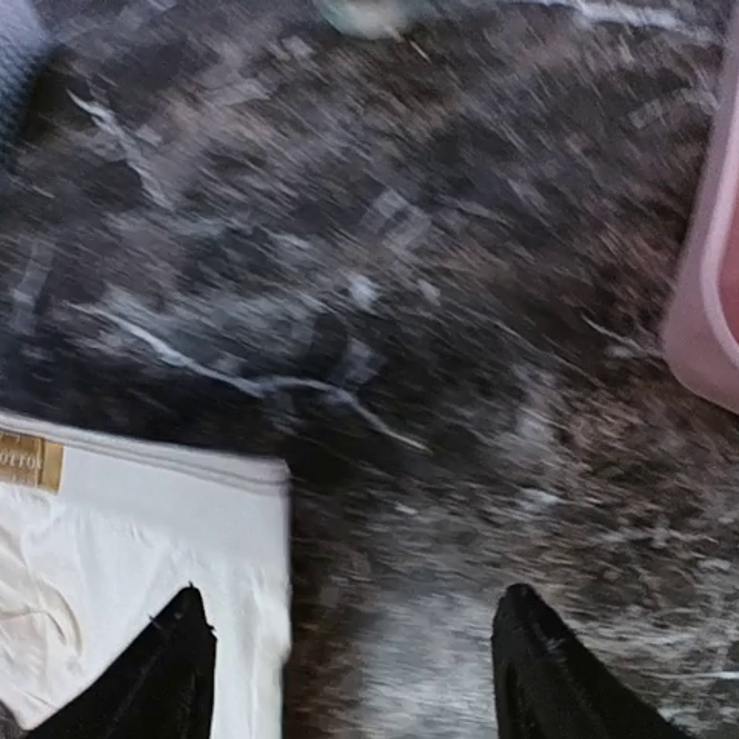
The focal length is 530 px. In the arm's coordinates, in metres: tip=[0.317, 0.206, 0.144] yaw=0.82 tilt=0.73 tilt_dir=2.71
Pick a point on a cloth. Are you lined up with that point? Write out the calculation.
Cloth: pixel (154, 693)
Spot straight below the gripper: (436, 560)
Gap right in the picture ≈ -0.019 m
Gap up in the picture ≈ -0.003 m
Picture right, in the arm's axes = (cos(yaw), sin(yaw)) = (cos(0.82), sin(0.82)) = (0.682, 0.731)
Picture up, in the arm's axes = (-sin(yaw), cos(yaw)) = (-0.731, 0.682)
Move = gap right * picture right + gap up * picture up = -0.019 * (0.682, 0.731) + (-0.003) * (-0.731, 0.682) = (-0.011, -0.016) m
Target = tip + move = (0.317, 0.206) + (-0.011, -0.016) = (0.306, 0.190) m
Length of the move = sqrt((-0.011)^2 + (-0.016)^2) = 0.019 m
Lined up (within 0.02 m)? 0.019 < 0.02, so yes
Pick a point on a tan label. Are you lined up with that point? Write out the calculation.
Tan label: pixel (0, 461)
Spot straight below the gripper: (436, 560)
Gap right in the picture ≈ -0.207 m
Gap up in the picture ≈ 0.037 m
Picture right, in the arm's axes = (cos(yaw), sin(yaw)) = (cos(0.82), sin(0.82)) = (0.682, 0.731)
Picture up, in the arm's axes = (-sin(yaw), cos(yaw)) = (-0.731, 0.682)
Move = gap right * picture right + gap up * picture up = -0.207 * (0.682, 0.731) + 0.037 * (-0.731, 0.682) = (-0.168, -0.126) m
Target = tip + move = (0.317, 0.206) + (-0.168, -0.126) = (0.149, 0.080) m
Length of the move = sqrt((-0.168)^2 + (-0.126)^2) = 0.210 m
Lined up (within 0.02 m)? 0.210 >= 0.02, so no
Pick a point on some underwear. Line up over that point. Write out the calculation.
Underwear: pixel (31, 562)
Spot straight below the gripper: (436, 560)
Gap right in the picture ≈ -0.206 m
Gap up in the picture ≈ -0.016 m
Picture right, in the arm's axes = (cos(yaw), sin(yaw)) = (cos(0.82), sin(0.82)) = (0.682, 0.731)
Picture up, in the arm's axes = (-sin(yaw), cos(yaw)) = (-0.731, 0.682)
Move = gap right * picture right + gap up * picture up = -0.206 * (0.682, 0.731) + (-0.016) * (-0.731, 0.682) = (-0.129, -0.161) m
Target = tip + move = (0.317, 0.206) + (-0.129, -0.161) = (0.188, 0.045) m
Length of the move = sqrt((-0.129)^2 + (-0.161)^2) = 0.206 m
Already lined up (within 0.02 m)? 0.206 >= 0.02, so no
